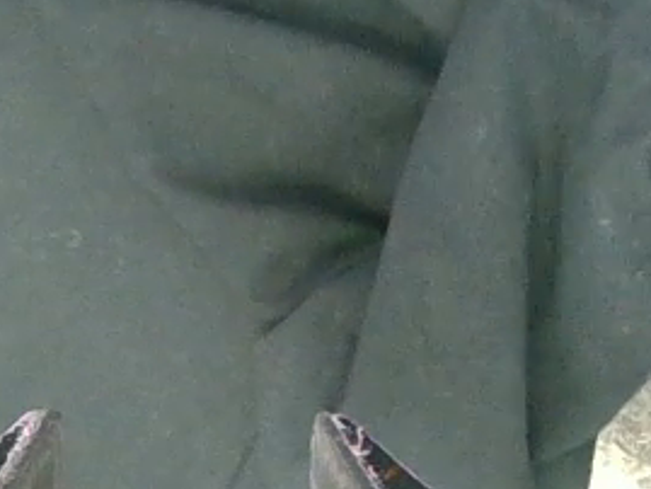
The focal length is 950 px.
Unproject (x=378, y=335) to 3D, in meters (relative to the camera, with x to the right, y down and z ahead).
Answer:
(0.013, 0.024, 0.253)

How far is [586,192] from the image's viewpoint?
0.735 feet

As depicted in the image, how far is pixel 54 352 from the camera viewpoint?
1.069 feet

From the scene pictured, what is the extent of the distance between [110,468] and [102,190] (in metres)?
0.10

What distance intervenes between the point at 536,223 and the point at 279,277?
0.09 m

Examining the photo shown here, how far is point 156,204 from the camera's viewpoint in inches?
11.82

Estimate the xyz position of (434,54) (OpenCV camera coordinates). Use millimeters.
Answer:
(29, -52, 270)

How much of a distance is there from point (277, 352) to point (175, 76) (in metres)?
0.09

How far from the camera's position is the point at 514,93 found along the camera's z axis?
0.772 ft

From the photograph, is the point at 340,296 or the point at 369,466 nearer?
the point at 369,466

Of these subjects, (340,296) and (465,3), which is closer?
(465,3)

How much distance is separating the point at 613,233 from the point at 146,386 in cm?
16.5

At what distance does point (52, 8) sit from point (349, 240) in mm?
117

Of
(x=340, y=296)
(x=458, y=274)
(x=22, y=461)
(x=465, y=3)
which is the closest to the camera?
(x=22, y=461)

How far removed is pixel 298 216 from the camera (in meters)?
0.29

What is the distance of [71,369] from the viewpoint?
1.071ft

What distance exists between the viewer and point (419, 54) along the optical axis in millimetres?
271

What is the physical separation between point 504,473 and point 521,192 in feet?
0.23

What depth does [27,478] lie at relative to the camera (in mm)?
113

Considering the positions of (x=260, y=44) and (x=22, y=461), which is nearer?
(x=22, y=461)

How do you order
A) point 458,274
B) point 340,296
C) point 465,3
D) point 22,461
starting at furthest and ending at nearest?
1. point 340,296
2. point 465,3
3. point 458,274
4. point 22,461

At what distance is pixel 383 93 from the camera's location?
0.28m

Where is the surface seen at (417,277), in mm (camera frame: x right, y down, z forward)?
(23, 9, 246)
